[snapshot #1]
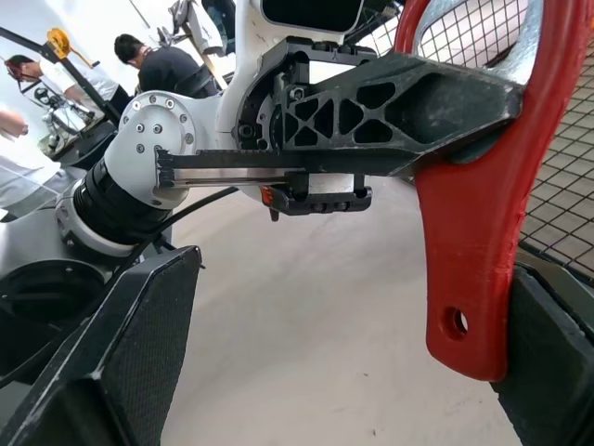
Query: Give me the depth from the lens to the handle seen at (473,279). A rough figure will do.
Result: 70 mm
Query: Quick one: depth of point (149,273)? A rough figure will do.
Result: 76 mm
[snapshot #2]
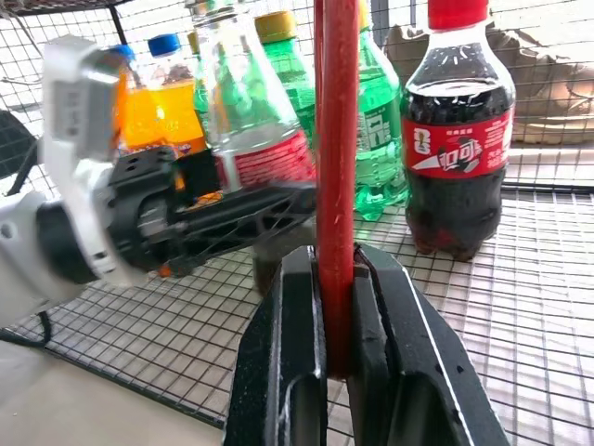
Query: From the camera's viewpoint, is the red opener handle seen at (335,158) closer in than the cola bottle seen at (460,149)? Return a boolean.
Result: True
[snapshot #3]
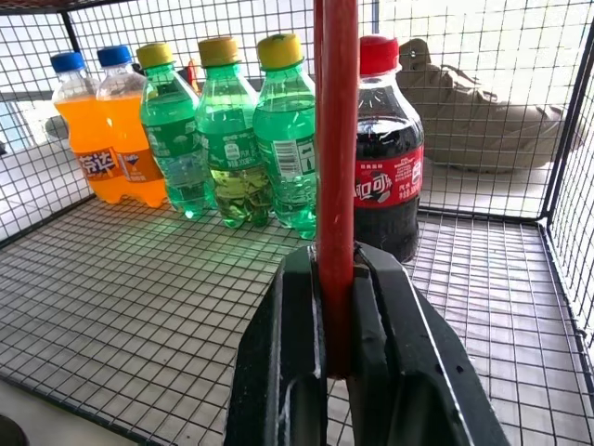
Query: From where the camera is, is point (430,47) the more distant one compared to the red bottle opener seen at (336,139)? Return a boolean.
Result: True
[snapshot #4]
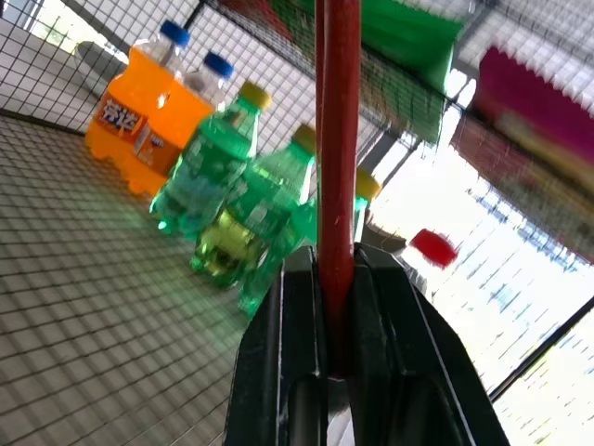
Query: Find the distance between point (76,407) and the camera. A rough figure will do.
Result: 166 mm
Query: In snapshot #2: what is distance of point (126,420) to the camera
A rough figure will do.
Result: 189 mm
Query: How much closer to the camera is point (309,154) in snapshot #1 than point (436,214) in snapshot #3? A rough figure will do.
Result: 226 mm
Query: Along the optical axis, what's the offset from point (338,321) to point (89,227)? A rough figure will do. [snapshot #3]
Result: 308 mm
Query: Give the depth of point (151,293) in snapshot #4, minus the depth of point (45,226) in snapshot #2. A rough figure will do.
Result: 103 mm
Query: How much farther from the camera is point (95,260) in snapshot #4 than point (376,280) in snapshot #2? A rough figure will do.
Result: 184 mm
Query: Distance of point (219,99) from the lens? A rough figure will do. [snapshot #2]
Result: 202 mm
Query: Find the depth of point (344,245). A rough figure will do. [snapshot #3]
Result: 69 mm
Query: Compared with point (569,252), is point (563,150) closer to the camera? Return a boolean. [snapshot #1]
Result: False
